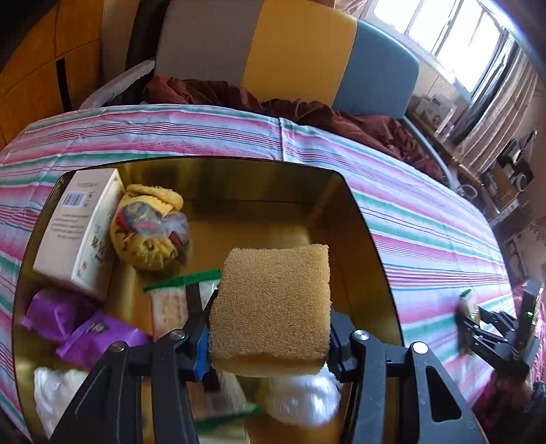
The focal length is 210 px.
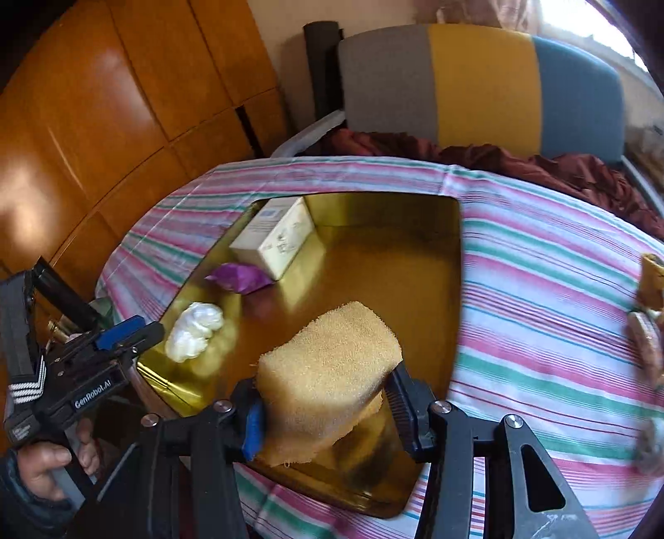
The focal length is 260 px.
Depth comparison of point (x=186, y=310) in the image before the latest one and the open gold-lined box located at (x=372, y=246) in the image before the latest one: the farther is the open gold-lined box located at (x=372, y=246) in the image before the latest one.
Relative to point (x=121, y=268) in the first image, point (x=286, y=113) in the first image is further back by 194 millimetres.
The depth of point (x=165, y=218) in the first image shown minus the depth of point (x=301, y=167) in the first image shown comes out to -37 millimetres.
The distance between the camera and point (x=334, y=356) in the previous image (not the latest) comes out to 71 millimetres.
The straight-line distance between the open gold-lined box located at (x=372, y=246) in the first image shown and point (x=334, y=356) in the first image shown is 95 millimetres.
